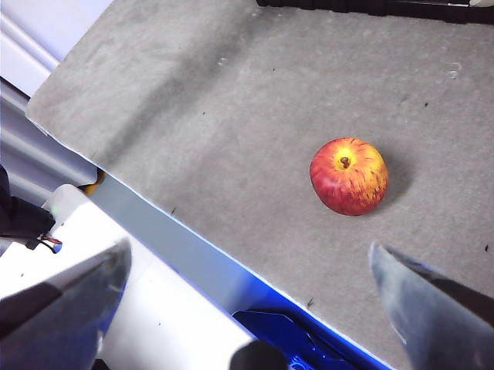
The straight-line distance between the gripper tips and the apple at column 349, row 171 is 20.2 centimetres.
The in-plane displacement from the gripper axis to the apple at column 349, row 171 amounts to 8.7 centimetres right and 3.0 centimetres down.
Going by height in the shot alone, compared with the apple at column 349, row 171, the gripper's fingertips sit lower.
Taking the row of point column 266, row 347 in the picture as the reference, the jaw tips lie above it.
